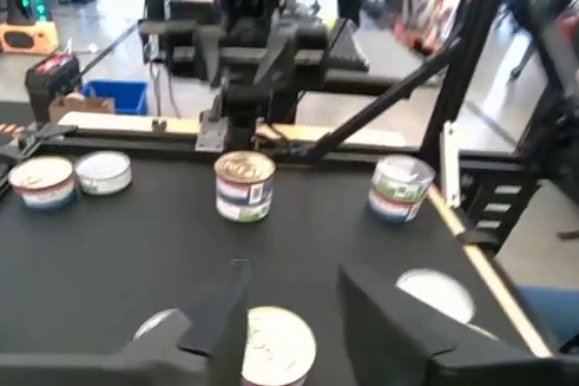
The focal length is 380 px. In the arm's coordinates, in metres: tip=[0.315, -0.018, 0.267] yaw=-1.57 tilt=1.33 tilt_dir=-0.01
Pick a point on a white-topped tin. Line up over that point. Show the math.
White-topped tin: pixel (427, 283)
Going straight down, the gripper lands: below the image
Error right in the image: about 0.205 m
Error up in the image: about 0.250 m
Image right, in the arm's axes = (cos(yaw), sin(yaw)) = (cos(-1.57), sin(-1.57)) = (0.001, -1.000)
Image up, in the arm's axes = (-sin(yaw), cos(yaw)) = (1.000, 0.001)
Move = error right * image right + error up * image up = 0.205 * (0.001, -1.000) + 0.250 * (1.000, 0.001) = (0.250, -0.205) m
Target = tip + move = (0.315, -0.018) + (0.250, -0.205) = (0.565, -0.223) m
Distance to move = sqrt(0.250^2 + (-0.205)^2) = 0.323 m
Lined up before moving (within 0.02 m)? 0.323 >= 0.02, so no
